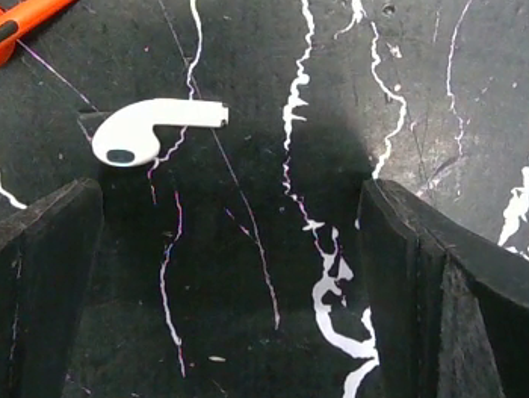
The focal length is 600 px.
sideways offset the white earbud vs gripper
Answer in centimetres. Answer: 2.6 cm to the left.
